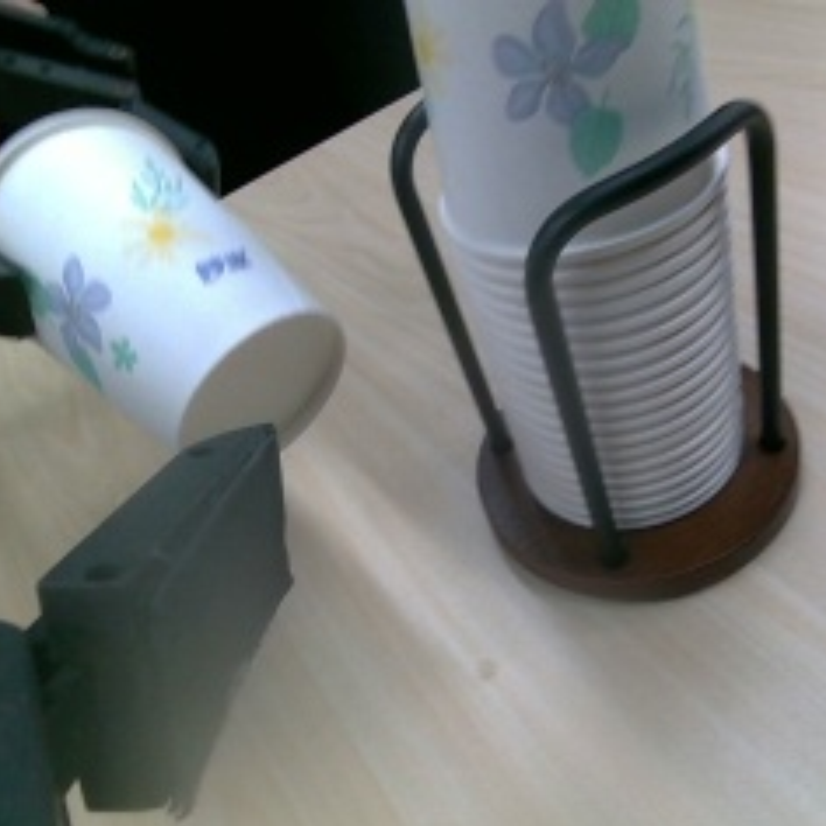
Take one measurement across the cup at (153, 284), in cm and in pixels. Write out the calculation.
Real size ≈ 5.4 cm
Endpoints: (68, 364), (230, 215)
Apparent size = √((230 - 68)² + (364 - 215)²) = 220 px
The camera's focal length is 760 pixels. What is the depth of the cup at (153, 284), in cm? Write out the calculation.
Distance from the camera = focal length · real size / apparent size = 760 · 5.4 / 220 = 18.7 cm
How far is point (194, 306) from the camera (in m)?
0.175
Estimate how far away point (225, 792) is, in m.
0.219
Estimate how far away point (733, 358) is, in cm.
21.1
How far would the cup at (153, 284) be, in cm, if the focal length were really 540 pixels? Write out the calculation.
Distance from the camera = focal length · real size / apparent size = 540 · 5.4 / 220 = 13.3 cm
